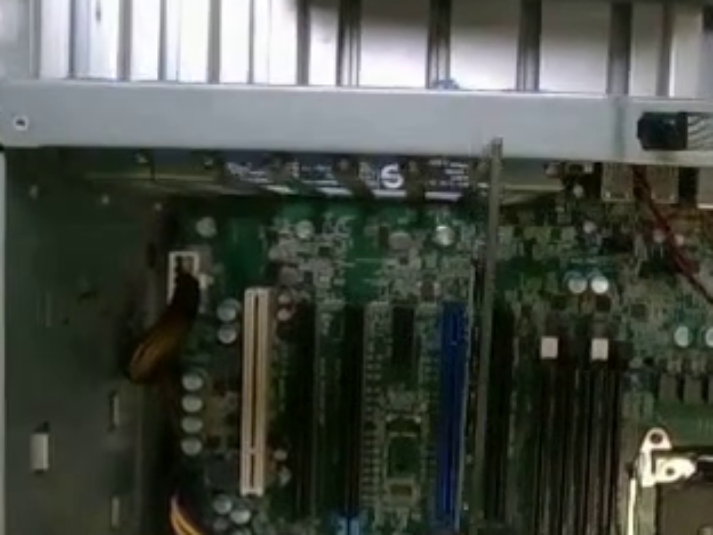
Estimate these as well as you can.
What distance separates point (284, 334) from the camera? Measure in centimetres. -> 38.2
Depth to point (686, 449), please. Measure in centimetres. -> 37.2
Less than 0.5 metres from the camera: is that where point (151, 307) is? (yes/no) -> Yes
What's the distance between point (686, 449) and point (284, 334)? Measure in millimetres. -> 177
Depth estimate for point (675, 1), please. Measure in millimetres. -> 389
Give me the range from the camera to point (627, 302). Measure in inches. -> 14.8
